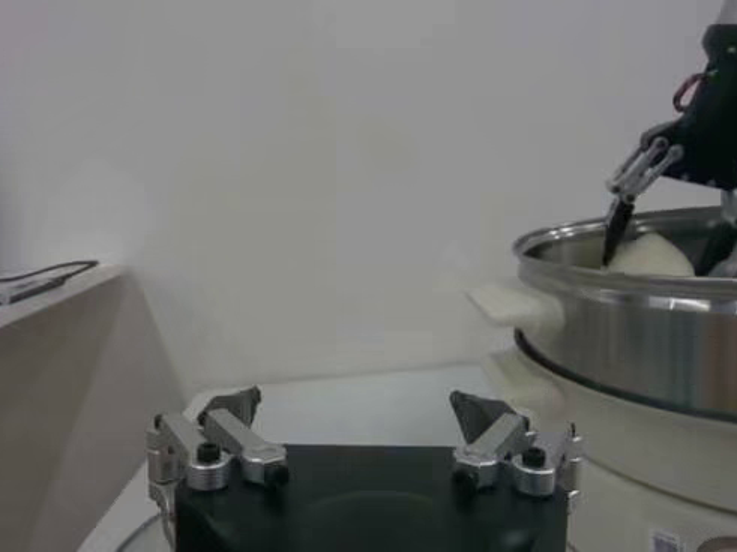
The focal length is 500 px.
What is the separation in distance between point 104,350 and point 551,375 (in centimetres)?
66.9

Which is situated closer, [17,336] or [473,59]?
[473,59]

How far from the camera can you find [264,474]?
142 mm

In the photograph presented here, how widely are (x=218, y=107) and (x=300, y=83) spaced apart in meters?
0.119

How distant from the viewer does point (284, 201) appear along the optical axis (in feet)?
2.272

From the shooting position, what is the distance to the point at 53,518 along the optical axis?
31.82 inches

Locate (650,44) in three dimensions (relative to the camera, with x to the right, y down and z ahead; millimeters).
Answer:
(364, -300, 657)

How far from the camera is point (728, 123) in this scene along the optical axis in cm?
37.7

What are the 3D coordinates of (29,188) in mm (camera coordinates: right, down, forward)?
(-495, -128, 686)

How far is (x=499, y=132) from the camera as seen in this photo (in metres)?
0.677

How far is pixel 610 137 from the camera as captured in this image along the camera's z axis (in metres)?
0.677

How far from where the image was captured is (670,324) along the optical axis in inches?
10.44

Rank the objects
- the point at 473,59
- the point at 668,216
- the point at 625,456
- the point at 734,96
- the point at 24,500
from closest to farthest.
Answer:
the point at 625,456 < the point at 734,96 < the point at 668,216 < the point at 473,59 < the point at 24,500

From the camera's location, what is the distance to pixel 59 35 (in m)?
0.650

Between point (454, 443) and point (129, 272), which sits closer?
point (454, 443)

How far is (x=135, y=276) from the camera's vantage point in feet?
2.340

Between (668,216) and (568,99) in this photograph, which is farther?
(568,99)

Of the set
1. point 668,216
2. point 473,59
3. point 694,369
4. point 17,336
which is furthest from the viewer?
point 17,336

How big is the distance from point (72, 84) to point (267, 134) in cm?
28.3

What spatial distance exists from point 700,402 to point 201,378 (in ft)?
2.141

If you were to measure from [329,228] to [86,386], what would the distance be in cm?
46.4

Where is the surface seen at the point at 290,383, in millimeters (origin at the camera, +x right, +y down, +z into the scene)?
(-114, 156, 712)

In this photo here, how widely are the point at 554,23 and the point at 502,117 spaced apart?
13.4 centimetres
